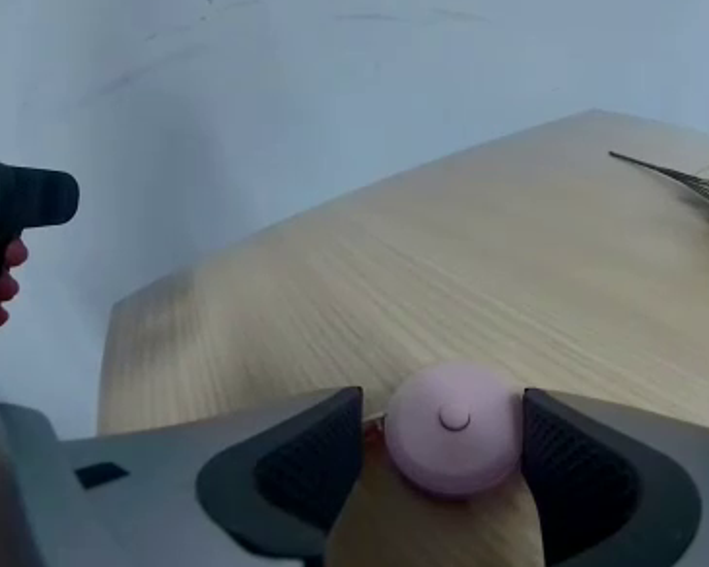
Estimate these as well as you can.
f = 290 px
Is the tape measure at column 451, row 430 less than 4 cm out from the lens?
No

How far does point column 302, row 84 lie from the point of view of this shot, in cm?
~43.0 cm

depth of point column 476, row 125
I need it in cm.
~52.8 cm

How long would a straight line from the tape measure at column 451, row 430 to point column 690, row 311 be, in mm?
~153 mm

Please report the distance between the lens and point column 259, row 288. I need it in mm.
~221 mm

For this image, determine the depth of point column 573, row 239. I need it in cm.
~17.1 cm

